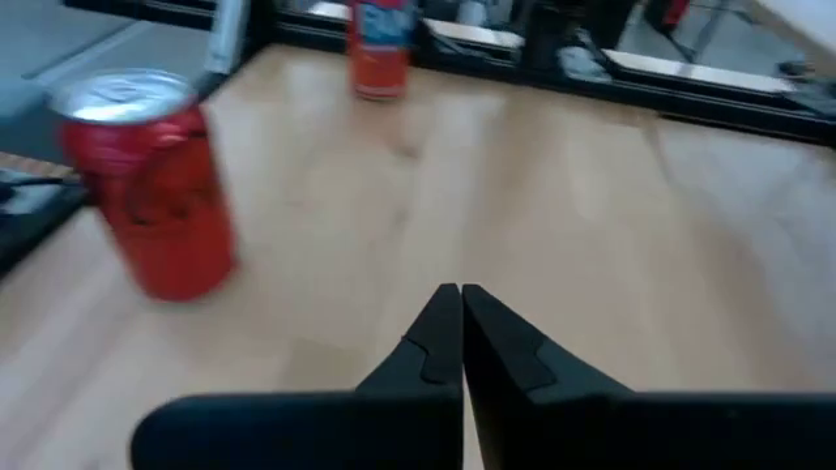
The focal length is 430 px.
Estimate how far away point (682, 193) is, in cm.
40.2
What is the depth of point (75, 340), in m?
0.24
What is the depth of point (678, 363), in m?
0.27
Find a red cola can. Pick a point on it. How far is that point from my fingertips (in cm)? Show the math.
Where the fingertips would meet: pixel (459, 306), depth ~ 10.9 cm
Red cola can: pixel (135, 132), depth ~ 18.6 cm
Ahead = object depth - fingertip depth = 18.6 - 10.9 = 7.7 cm
Right of the fingertips ~ -13.5 cm
Down from the fingertips ~ -6.3 cm
Total distance = sqrt(ahead**2 + right**2 + down**2) = sqrt(7.7**2 + (-13.5)**2 + (-6.3)**2) = 16.8 cm
